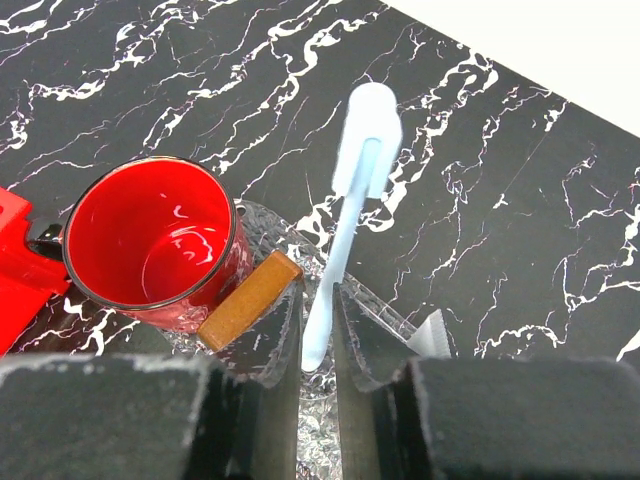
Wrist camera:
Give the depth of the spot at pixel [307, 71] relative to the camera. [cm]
36 cm
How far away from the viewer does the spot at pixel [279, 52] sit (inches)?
15 in
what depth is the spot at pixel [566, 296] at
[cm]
28 cm
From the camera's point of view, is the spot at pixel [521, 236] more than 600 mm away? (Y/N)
N
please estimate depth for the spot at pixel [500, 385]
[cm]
3 cm
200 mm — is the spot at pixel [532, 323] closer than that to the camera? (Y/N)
N
